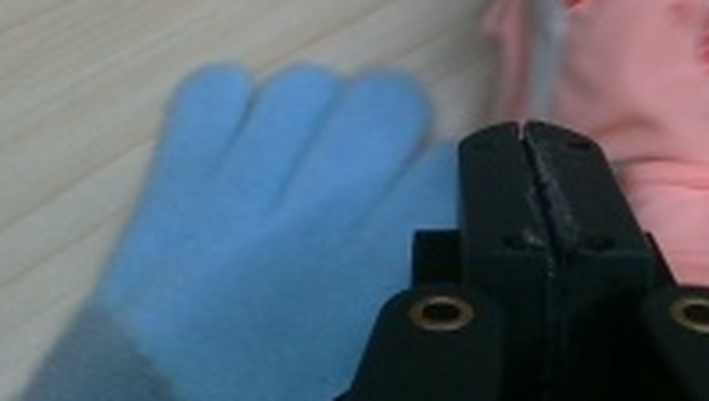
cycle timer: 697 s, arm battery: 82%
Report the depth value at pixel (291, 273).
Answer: 0.164 meters.
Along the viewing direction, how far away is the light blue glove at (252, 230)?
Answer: 0.168 meters.
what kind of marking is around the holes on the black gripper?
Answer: brass-coloured rings
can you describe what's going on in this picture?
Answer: a light blue glove with a greyish cuff lies on a pale, wood-grained surface, with some pink fabric off to the right. a black gripper with its jaws closed reaches in from the bottom right, covering part of the glove.
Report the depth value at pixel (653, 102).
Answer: 0.129 meters.
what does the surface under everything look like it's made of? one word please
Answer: wood
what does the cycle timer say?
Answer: the cycle timer says 697 s.
